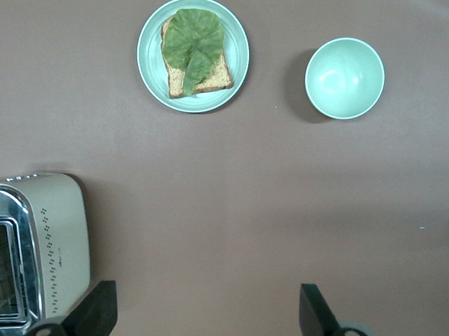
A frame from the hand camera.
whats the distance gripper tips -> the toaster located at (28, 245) approx 0.384 m
